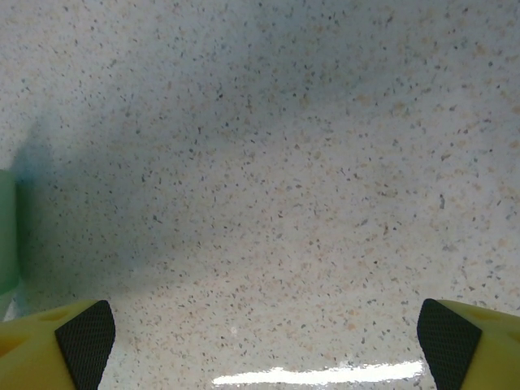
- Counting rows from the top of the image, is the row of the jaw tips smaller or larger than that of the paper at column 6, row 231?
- larger
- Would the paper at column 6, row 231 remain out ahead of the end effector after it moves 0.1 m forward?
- yes
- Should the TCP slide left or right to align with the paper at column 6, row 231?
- left
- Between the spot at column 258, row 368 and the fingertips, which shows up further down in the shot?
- the spot at column 258, row 368
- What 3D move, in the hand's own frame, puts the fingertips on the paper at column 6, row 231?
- 0.231 m left, 0.080 m down, 0.171 m forward
